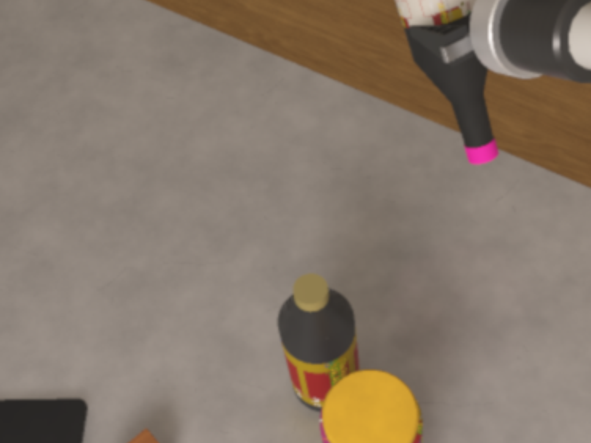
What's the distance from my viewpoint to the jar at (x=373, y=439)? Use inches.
30.5 inches.
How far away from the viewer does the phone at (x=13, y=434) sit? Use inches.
37.4 inches.
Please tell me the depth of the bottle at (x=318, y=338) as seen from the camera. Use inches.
32.3 inches.
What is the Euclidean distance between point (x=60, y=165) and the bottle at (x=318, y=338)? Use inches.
18.9 inches.
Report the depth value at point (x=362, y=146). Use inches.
44.0 inches.
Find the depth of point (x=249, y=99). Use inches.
46.3 inches.
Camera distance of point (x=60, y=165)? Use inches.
45.2 inches.
